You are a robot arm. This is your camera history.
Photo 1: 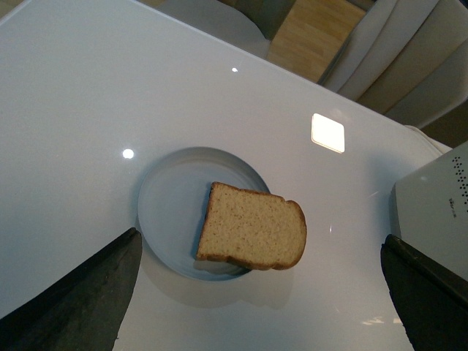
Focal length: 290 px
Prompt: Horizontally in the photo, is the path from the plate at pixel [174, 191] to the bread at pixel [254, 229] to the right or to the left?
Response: Right

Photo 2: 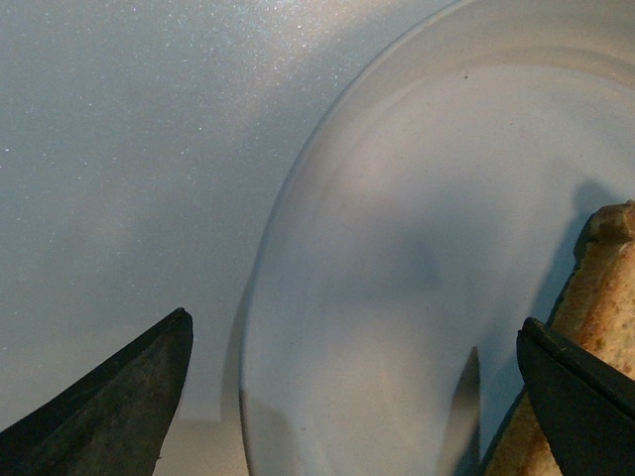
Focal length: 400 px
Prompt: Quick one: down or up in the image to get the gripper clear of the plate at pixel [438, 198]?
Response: Down

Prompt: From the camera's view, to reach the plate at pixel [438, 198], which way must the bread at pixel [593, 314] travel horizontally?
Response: Left

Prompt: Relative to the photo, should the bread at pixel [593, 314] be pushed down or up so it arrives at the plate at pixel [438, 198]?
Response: Up

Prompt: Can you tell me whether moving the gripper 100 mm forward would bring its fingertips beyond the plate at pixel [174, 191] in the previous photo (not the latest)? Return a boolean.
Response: False

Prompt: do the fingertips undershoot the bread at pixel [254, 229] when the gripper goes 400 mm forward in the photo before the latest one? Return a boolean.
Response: False

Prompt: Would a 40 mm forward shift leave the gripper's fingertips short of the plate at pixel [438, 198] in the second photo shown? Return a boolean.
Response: False

